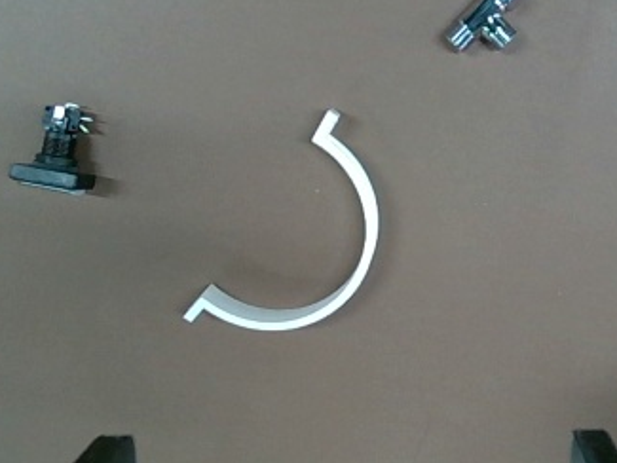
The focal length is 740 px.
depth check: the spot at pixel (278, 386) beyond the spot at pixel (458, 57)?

yes

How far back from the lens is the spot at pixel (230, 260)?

roughly 58.6cm

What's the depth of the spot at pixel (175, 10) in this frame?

roughly 54.7cm

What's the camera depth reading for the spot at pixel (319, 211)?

roughly 56.5cm

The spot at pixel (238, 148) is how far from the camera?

roughly 56.4cm

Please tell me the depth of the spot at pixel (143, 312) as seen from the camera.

roughly 60.8cm

